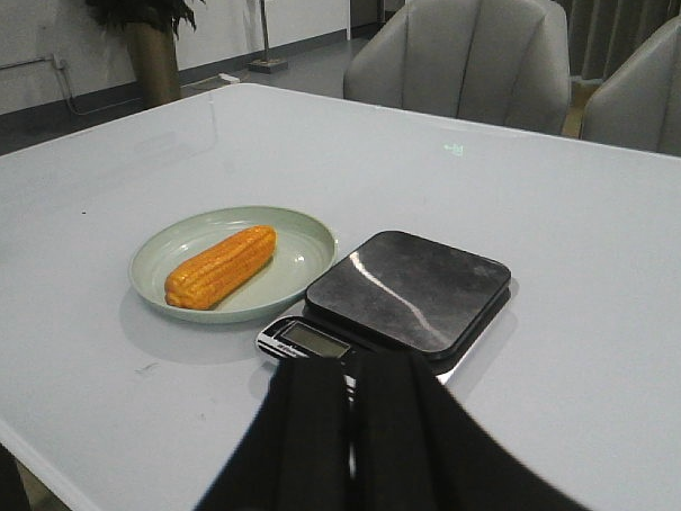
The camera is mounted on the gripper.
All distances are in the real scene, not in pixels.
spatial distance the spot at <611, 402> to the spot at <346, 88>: 39.1 inches.
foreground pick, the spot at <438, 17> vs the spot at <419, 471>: The spot at <419, 471>.
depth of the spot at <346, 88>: 49.3 inches.
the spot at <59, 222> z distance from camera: 26.3 inches.
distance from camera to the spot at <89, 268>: 22.7 inches.
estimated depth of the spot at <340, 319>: 17.2 inches.
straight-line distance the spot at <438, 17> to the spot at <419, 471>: 50.1 inches.
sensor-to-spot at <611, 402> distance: 15.8 inches.
